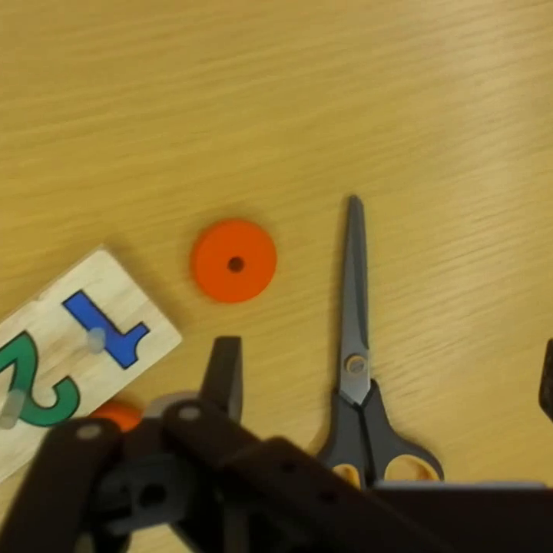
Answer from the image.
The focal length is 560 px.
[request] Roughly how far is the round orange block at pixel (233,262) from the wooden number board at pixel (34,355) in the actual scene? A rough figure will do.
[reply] Close to 9 centimetres.
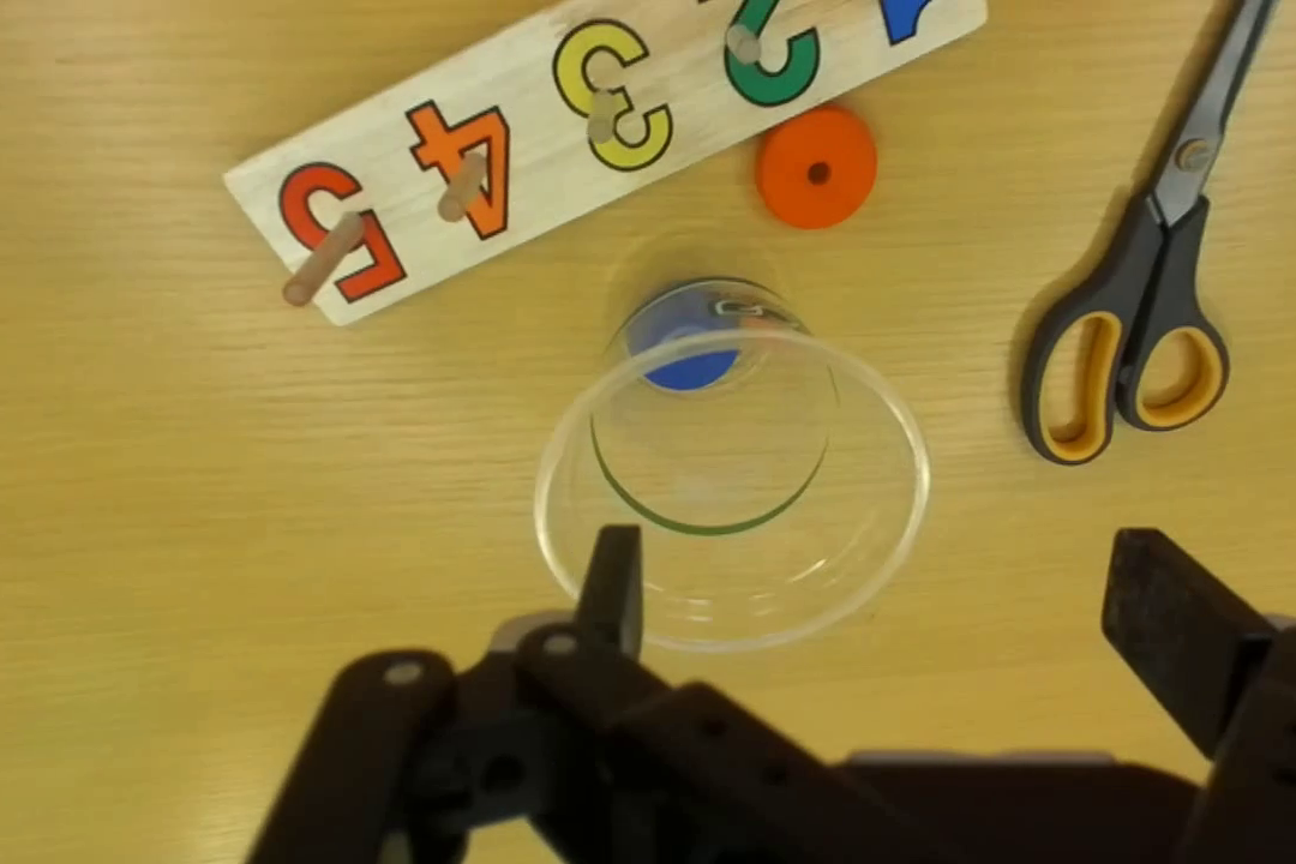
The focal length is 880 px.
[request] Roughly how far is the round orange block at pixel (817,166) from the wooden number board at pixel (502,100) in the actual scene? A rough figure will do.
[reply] Close to 9 centimetres.
